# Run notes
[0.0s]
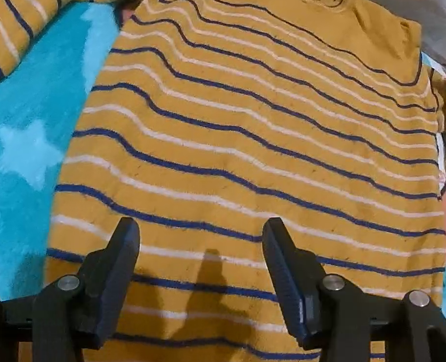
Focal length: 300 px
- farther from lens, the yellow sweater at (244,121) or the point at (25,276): the yellow sweater at (244,121)
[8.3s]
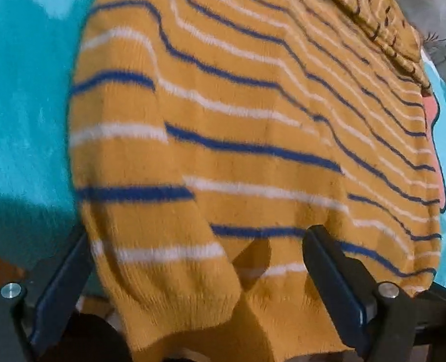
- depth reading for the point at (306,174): 14.6 centimetres
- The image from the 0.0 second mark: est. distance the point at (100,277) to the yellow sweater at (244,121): 18.3 centimetres
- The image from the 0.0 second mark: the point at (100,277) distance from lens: 7.9 centimetres
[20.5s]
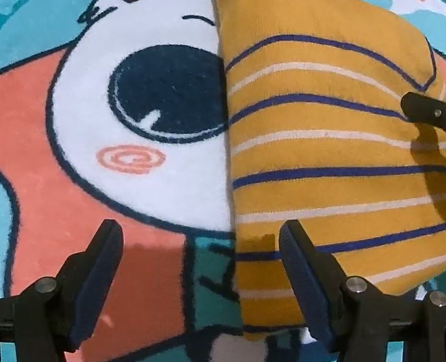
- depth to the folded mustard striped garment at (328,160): 16.4 centimetres
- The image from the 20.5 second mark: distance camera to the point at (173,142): 21.1 centimetres
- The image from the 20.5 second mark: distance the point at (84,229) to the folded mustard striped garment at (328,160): 16.1 centimetres
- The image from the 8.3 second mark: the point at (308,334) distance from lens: 13.2 centimetres
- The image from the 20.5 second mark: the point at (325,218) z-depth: 15.8 centimetres
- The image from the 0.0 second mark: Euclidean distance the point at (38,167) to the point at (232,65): 18.3 centimetres
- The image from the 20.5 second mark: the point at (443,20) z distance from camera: 29.3 centimetres
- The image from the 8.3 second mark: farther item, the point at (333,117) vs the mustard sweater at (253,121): the point at (333,117)
